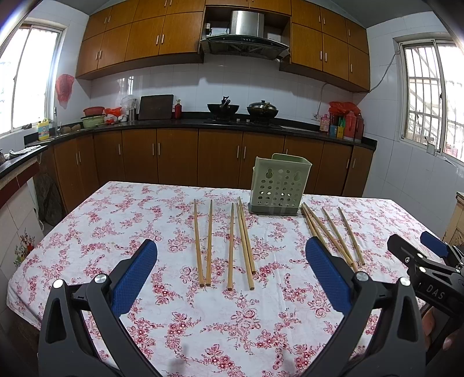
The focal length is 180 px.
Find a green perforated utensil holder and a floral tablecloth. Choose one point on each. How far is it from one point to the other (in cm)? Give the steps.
Green perforated utensil holder: pixel (277, 186), depth ≈ 41.3 cm
Floral tablecloth: pixel (174, 304), depth ≈ 19.8 cm
Difference in the image plane ≈ 24.9 cm
Depth difference = 41.3 - 19.8 = 21.5 cm
Total distance = √(difference in the image plane² + depth difference²) = √(24.9² + 21.5²) = 32.9 cm
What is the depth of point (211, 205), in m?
0.459
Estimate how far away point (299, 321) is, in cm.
18.2
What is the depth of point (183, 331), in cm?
16.2
